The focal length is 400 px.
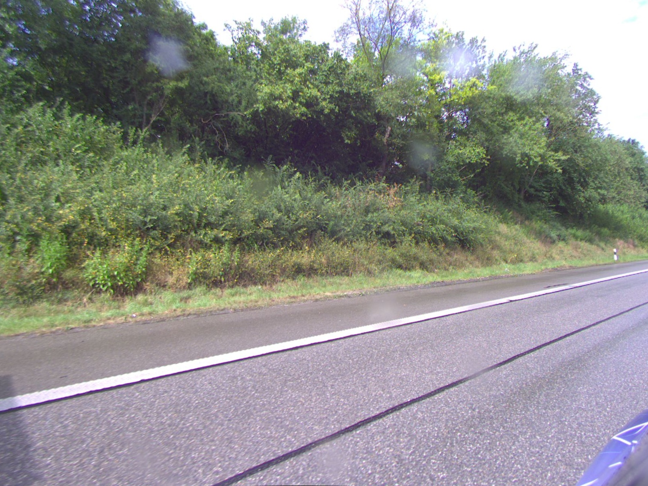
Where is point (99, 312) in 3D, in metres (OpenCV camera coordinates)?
(-4.78, 1.42, 8.35)

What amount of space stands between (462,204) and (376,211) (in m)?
7.02

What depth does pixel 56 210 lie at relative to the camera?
9.87 meters

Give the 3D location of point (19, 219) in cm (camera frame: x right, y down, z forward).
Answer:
(-712, -53, 903)

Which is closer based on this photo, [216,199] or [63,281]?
[63,281]

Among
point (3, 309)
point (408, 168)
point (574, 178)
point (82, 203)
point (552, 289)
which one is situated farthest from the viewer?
point (574, 178)

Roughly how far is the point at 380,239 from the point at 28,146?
13.4 meters

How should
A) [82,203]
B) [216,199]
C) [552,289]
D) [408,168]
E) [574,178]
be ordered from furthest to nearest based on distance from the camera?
1. [574,178]
2. [408,168]
3. [552,289]
4. [216,199]
5. [82,203]

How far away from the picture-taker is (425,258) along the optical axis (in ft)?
61.8

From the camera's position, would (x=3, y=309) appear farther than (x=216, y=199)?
No

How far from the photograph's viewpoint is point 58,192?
10818 mm

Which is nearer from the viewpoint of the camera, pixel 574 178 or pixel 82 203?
pixel 82 203

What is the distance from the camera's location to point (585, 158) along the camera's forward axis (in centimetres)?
3832

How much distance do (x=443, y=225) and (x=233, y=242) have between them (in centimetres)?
1375

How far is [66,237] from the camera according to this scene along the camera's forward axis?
393 inches

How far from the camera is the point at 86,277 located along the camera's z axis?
30.8 ft

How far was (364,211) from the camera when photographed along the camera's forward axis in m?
17.6

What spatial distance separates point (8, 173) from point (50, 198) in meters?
2.18

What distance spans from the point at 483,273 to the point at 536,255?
12.2 meters

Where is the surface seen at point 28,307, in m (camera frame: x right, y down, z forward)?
(-6.36, 1.34, 8.34)

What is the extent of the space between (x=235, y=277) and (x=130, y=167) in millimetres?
5459

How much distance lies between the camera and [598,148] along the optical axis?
38637 millimetres

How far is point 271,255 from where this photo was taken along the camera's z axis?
1319 centimetres
